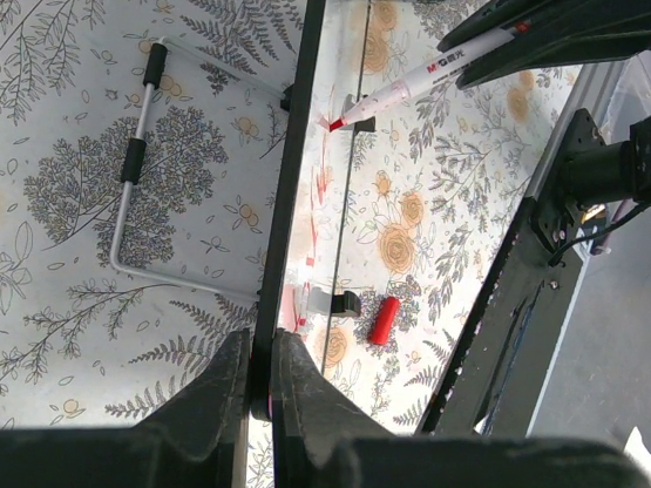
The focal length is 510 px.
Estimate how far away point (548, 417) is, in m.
0.529
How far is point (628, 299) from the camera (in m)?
0.656
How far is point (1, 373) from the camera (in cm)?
25.7
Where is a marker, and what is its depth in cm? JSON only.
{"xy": [456, 58], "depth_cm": 20.0}
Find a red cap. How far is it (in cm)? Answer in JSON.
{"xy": [391, 304], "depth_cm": 40.4}
